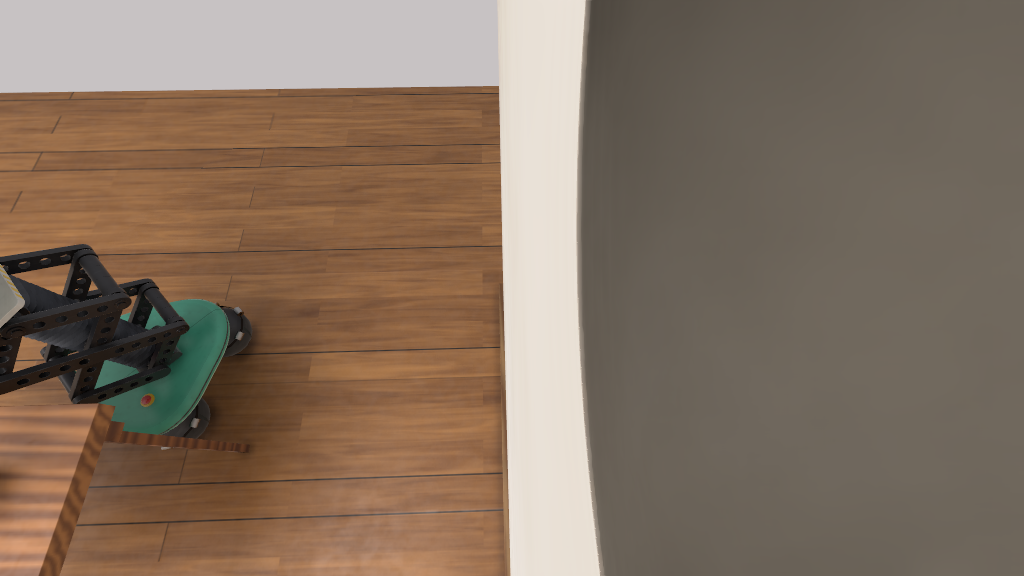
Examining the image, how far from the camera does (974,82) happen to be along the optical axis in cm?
13.6

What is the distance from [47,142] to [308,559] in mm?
2679

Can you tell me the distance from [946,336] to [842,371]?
5.0 cm

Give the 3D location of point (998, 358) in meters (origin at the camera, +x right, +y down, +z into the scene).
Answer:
(0.151, 0.022, 0.132)

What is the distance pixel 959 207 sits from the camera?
0.142 m

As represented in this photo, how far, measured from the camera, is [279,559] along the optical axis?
1.576 meters

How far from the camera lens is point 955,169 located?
143mm

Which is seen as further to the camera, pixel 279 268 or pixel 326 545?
pixel 279 268

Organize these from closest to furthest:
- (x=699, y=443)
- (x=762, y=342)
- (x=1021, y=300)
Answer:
(x=1021, y=300) < (x=762, y=342) < (x=699, y=443)

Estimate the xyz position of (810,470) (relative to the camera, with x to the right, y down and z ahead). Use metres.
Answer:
(0.151, 0.092, 0.214)

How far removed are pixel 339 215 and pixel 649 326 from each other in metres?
2.057

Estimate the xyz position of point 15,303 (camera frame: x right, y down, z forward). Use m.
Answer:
(-1.200, 0.037, 1.024)

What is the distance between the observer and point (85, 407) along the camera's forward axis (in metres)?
1.036

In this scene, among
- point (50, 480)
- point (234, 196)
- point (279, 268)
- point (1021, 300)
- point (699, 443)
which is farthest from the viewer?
point (234, 196)

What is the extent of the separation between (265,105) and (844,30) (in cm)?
293.9

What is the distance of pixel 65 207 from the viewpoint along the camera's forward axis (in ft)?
7.148

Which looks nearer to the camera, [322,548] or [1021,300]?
[1021,300]

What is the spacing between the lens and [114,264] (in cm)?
205.3

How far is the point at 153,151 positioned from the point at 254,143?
54.0cm

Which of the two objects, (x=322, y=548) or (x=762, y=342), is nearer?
(x=762, y=342)

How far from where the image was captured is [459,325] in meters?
1.948

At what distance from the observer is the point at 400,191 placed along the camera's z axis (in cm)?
224.1

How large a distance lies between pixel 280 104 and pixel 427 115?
2.843 ft
